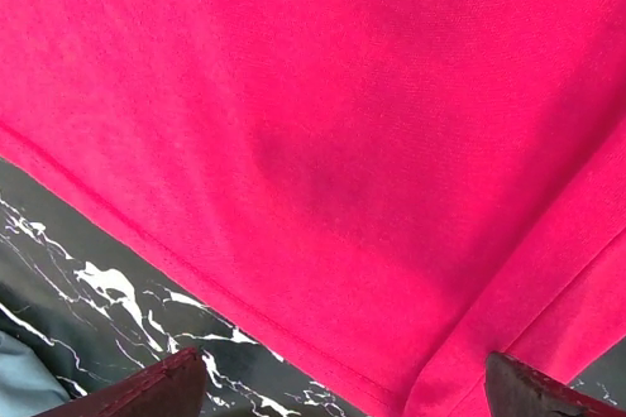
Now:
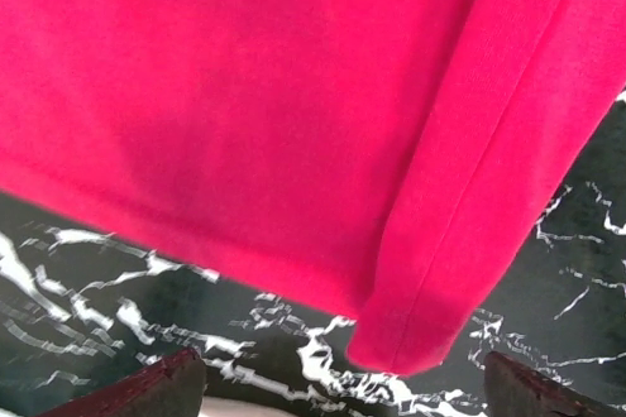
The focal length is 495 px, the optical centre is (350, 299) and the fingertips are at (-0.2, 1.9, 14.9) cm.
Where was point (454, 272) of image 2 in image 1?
out of view
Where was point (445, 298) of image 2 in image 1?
out of view
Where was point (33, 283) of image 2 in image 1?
[142, 320]
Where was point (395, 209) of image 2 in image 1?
[434, 358]
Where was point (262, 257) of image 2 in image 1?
[321, 358]
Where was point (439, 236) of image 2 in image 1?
[461, 395]
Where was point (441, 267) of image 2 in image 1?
out of view
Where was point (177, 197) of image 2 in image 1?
[266, 299]
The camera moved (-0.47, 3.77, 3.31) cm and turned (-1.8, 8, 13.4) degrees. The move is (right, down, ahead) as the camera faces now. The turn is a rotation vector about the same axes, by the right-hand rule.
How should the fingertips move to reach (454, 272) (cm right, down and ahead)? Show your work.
Same point in image 1: out of view, so can't triangulate
Estimated depth ≈ 14.5 cm
Right of the camera = (x − centre x) × depth / focal length = (454 − 350) × 14.5 / 495 = 3.0 cm
Down from the camera = (y − centre y) × depth / focal length = (272 − 299) × 14.5 / 495 = -0.8 cm
From the fingertips = (right, down, depth) − fingertips = (3.0, -0.8, 14.5) − (-0.2, 1.9, 14.9) = (3.2, -2.7, -0.4) cm
Between the fingers? no
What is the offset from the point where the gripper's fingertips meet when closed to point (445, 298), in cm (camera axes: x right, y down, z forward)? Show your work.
Same point in image 1: out of view, so can't triangulate
Estimated depth ≈ 15.0 cm
Right of the camera = (x − centre x) × depth / focal length = (445 − 350) × 15.0 / 495 = 2.9 cm
Down from the camera = (y − centre y) × depth / focal length = (298 − 299) × 15.0 / 495 = 0.0 cm
From the fingertips = (right, down, depth) − fingertips = (2.9, 0.0, 15.0) − (-0.2, 1.9, 14.9) = (3.1, -1.9, 0.1) cm
Between the fingers? no
